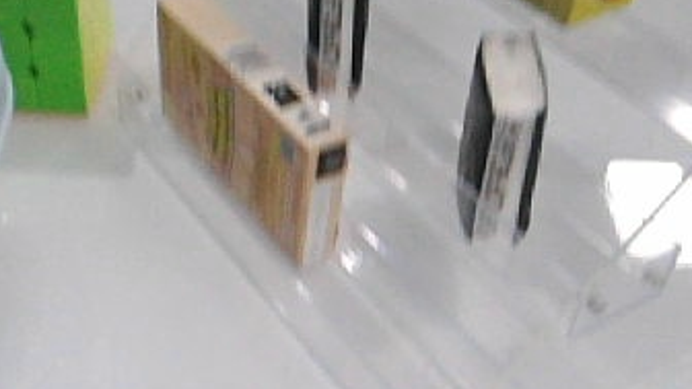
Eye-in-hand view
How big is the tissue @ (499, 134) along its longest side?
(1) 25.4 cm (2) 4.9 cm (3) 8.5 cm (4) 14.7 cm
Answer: 3
